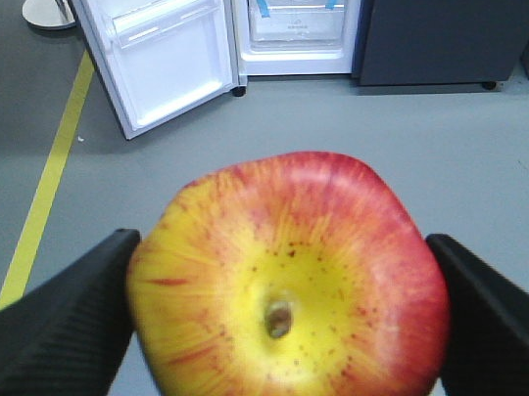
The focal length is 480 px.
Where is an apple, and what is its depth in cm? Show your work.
Location: (284, 278)
Edge pixels: (127, 273), (441, 273)
Size in pixels = 441 - 127 = 314 px
Physical size ≈ 6.5 cm
Depth = focal length · physical size / size in pixels = 480 · 6.5 / 314 = 9.9 cm
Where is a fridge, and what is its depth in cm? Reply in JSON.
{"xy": [186, 10], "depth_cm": 116.4}
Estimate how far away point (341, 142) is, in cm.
143.3
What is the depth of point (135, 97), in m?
1.286
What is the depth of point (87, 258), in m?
0.105
